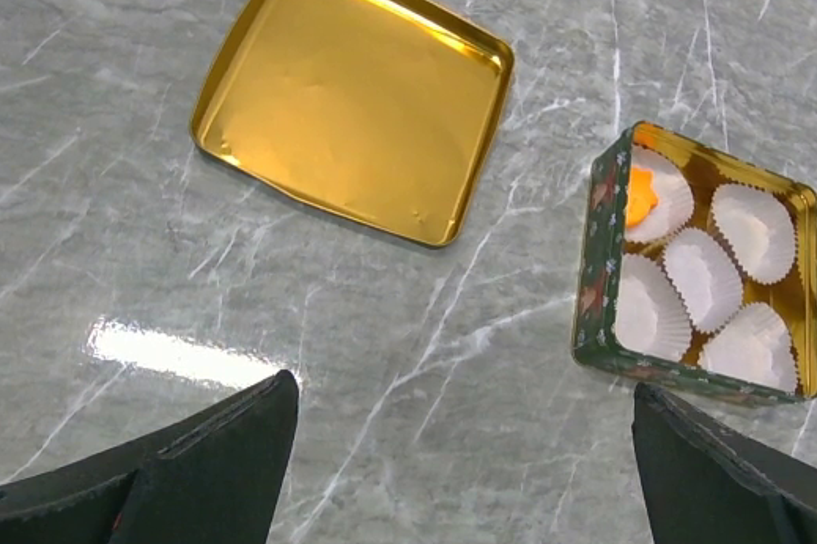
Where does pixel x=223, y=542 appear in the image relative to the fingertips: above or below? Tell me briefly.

In the image, pixel x=223, y=542 is below the fingertips.

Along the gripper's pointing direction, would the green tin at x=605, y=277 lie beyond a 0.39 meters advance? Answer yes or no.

no

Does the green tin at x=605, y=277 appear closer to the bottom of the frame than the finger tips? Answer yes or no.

No.

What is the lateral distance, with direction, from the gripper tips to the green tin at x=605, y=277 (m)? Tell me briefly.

About 0.080 meters to the right, I think.

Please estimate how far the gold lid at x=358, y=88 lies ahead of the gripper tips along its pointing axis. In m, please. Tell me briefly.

0.304 meters in the pointing direction.

